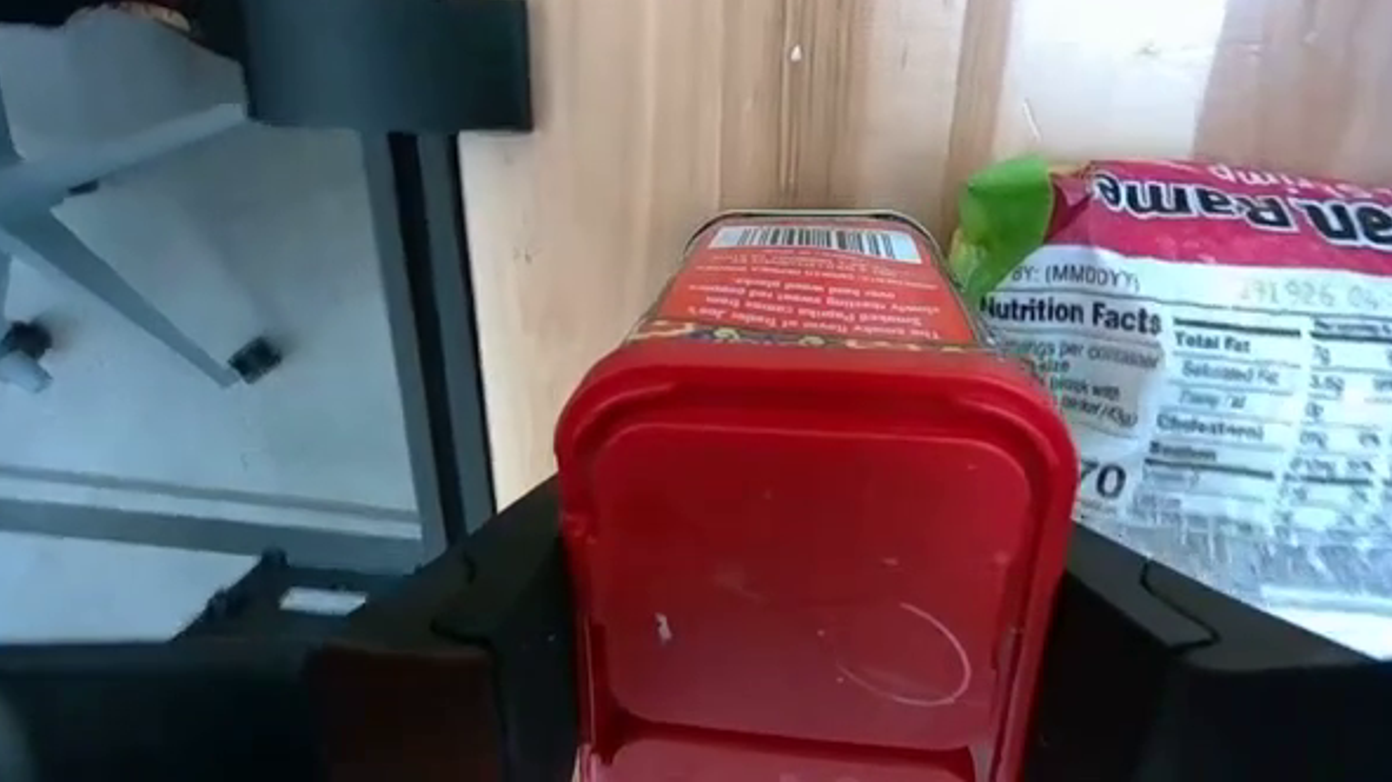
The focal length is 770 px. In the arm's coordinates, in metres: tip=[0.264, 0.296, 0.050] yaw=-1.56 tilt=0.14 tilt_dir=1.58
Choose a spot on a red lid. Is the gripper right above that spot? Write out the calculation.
Red lid: at (816, 491)
Spot straight below the gripper: (779, 492)
Error right in the picture ≈ 0.004 m
Error up in the picture ≈ 0.020 m
Picture right, in the arm's axes = (cos(yaw), sin(yaw)) = (cos(-1.56), sin(-1.56)) = (0.011, -1.000)
Picture up, in the arm's axes = (-sin(yaw), cos(yaw)) = (1.000, 0.011)
Move = error right · picture right + error up · picture up = 0.004 · (0.011, -1.000) + 0.020 · (1.000, 0.011) = (0.020, -0.004) m
Goal = tip + move = (0.264, 0.296) + (0.020, -0.004) = (0.284, 0.292) m
Distance to move = √(0.020² + (-0.004)²) = 0.02040 m
Lined up (within 0.02 m)? 0.02040 ≥ 0.02, so no
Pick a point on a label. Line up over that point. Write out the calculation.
Label: at (794, 283)
Spot straight below the gripper: (779, 492)
Error right in the picture ≈ 0.000 m
Error up in the picture ≈ 0.032 m
Picture right, in the arm's axes = (cos(yaw), sin(yaw)) = (cos(-1.56), sin(-1.56)) = (0.011, -1.000)
Picture up, in the arm's axes = (-sin(yaw), cos(yaw)) = (1.000, 0.011)
Move = error right · picture right + error up · picture up = 0.000 · (0.011, -1.000) + 0.032 · (1.000, 0.011) = (0.032, 0.000) m
Goal = tip + move = (0.264, 0.296) + (0.032, 0.000) = (0.296, 0.296) m
Distance to move = √(0.032² + 0.000²) = 0.032 m
Lined up already (within 0.02 m)? 0.032 ≥ 0.02, so no
